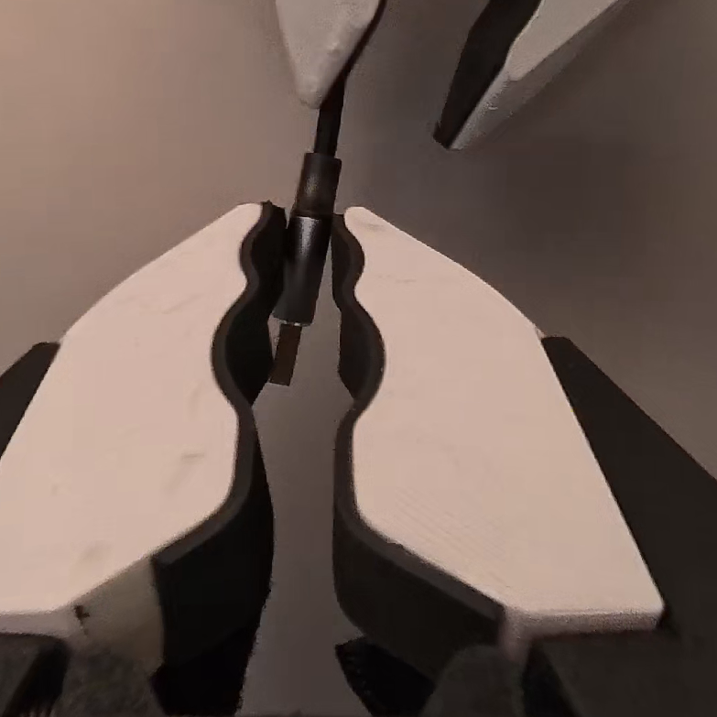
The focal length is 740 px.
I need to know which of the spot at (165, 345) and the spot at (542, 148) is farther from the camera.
The spot at (542, 148).
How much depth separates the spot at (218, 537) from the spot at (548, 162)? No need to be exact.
5 inches.
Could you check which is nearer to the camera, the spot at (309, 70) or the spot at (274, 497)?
The spot at (309, 70).
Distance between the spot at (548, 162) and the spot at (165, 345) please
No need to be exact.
6 inches.
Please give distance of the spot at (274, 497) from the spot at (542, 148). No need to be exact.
5 inches.
